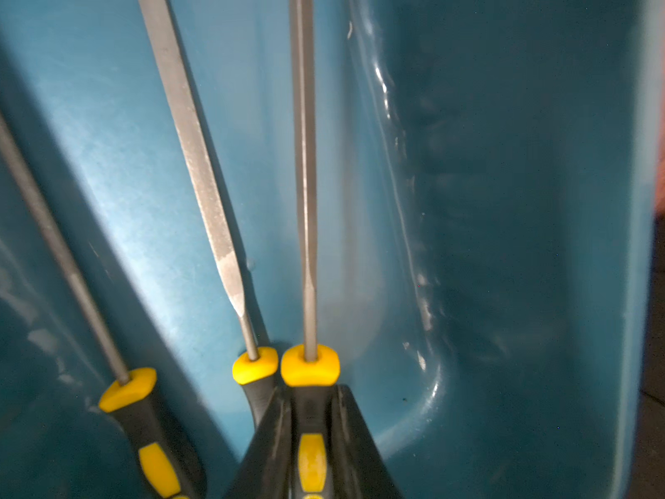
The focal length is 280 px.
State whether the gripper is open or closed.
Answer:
The gripper is closed around a black and yellow handle.
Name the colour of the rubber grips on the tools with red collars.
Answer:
Black, but the collars are yellow.
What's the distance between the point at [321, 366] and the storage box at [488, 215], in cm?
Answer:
Approximately 6.7 cm
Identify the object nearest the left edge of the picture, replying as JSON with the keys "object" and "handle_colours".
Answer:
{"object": "hand tool with a thin metal shaft", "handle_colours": ["black", "yellow"]}
